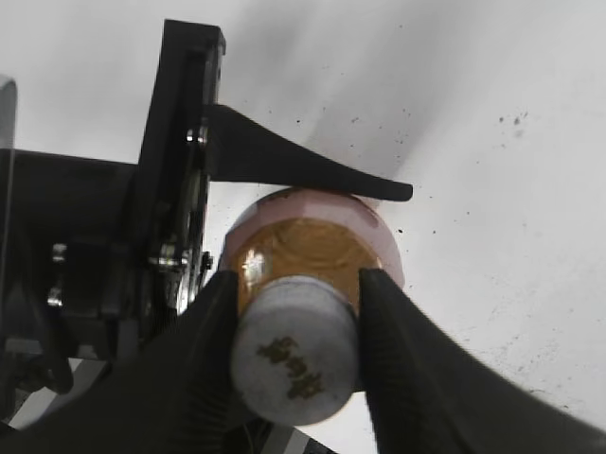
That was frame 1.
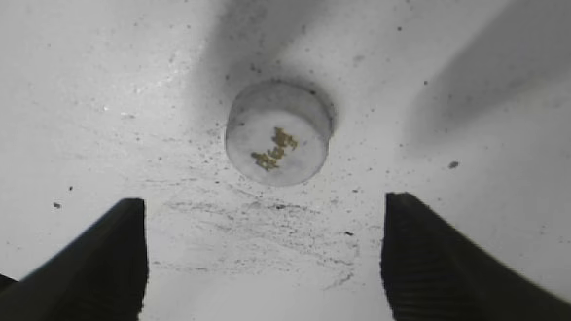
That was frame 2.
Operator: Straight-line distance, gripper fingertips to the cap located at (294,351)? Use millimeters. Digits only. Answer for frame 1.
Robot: 27
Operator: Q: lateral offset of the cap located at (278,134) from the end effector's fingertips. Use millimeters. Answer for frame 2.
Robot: right: 4
